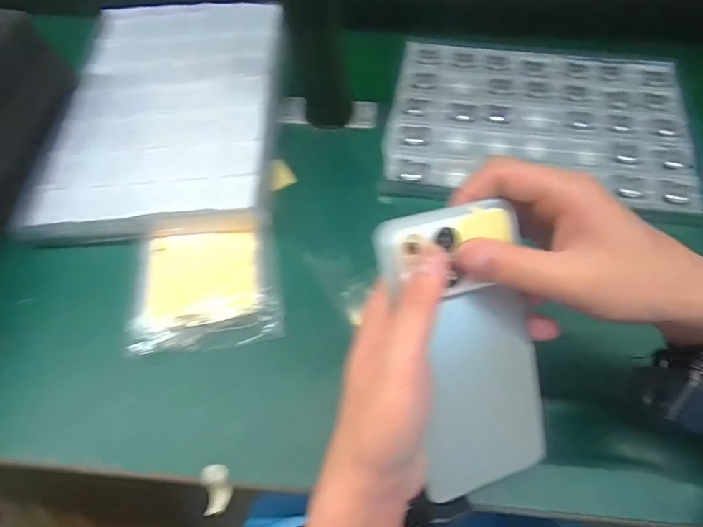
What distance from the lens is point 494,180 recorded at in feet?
0.699

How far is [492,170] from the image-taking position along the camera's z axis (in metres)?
0.215

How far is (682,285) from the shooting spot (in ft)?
0.649

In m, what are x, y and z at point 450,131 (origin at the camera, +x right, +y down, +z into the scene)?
(0.104, -0.138, 0.452)

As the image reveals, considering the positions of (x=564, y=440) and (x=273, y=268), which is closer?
(x=564, y=440)

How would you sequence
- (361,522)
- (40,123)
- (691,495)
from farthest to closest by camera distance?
(40,123), (691,495), (361,522)

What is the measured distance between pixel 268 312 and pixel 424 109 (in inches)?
10.87

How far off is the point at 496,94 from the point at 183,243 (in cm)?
35.9

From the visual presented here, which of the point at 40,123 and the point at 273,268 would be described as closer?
the point at 273,268

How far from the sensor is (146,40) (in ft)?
1.767

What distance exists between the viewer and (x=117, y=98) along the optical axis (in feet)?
1.608

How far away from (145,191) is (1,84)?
14.9 cm

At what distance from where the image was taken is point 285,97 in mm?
478

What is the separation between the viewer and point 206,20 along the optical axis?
1.780 ft

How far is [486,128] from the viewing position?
448mm

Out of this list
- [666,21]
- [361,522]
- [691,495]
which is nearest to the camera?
[361,522]

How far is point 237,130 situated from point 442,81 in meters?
0.232

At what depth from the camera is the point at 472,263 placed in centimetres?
20.7

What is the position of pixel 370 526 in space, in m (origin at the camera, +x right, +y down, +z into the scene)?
(0.009, 0.121, 0.203)

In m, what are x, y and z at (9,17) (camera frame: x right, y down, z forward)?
(-0.300, -0.218, 0.421)

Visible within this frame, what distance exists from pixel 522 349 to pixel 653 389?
0.230 ft

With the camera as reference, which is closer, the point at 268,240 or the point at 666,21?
the point at 268,240

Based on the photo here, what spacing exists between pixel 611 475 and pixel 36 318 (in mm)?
532
